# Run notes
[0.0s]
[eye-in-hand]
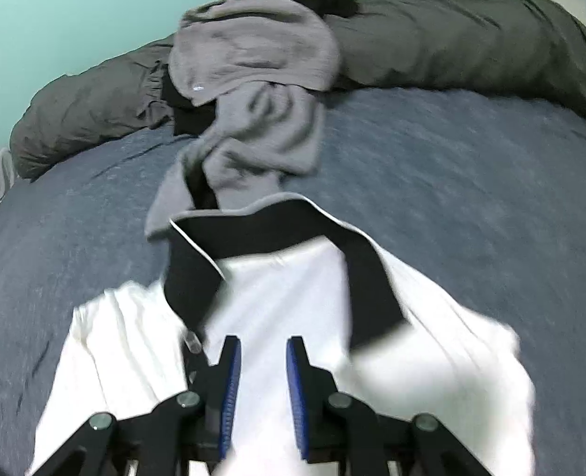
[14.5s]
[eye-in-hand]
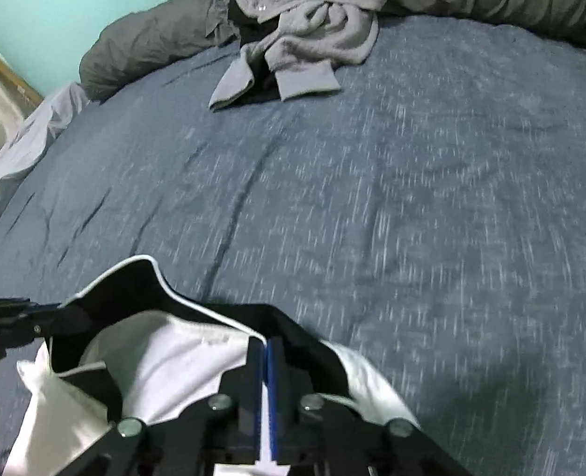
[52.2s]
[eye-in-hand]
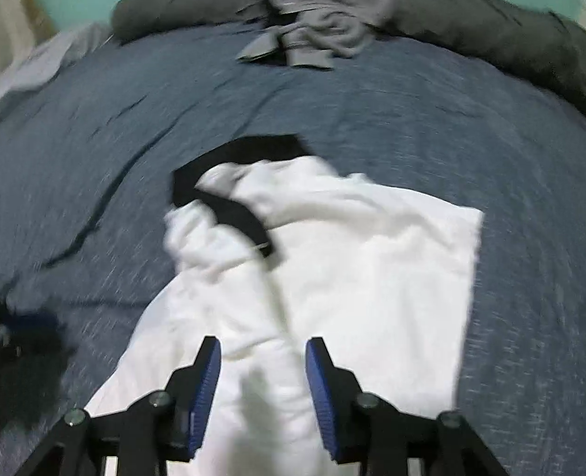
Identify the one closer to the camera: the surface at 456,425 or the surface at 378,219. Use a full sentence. Looking at the surface at 456,425 and the surface at 378,219, the camera sits closer to the surface at 456,425.
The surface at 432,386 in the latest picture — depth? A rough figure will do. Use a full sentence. Along the camera's viewing axis, the surface at 432,386 in the latest picture is 151 mm out.
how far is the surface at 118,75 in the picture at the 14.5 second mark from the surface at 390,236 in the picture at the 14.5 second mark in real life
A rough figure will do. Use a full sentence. The real-world distance between the surface at 390,236 in the picture at the 14.5 second mark and the surface at 118,75 in the picture at the 14.5 second mark is approximately 945 mm.
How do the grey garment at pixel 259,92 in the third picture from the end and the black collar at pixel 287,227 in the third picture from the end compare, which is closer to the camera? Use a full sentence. Looking at the grey garment at pixel 259,92 in the third picture from the end and the black collar at pixel 287,227 in the third picture from the end, what sits nearer the lens is the black collar.
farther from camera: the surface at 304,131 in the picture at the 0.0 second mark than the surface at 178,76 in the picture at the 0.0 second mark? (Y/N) N.
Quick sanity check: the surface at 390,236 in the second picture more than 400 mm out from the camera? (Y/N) N.
